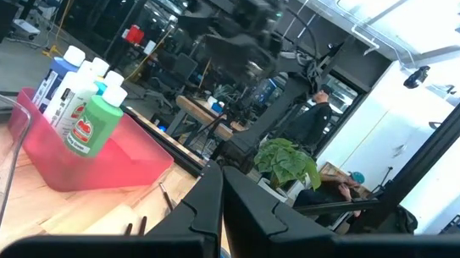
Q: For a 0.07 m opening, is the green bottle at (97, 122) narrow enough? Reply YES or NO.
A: YES
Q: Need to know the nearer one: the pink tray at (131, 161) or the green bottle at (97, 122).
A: the green bottle
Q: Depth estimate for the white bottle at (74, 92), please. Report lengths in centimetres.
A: 38.9 cm
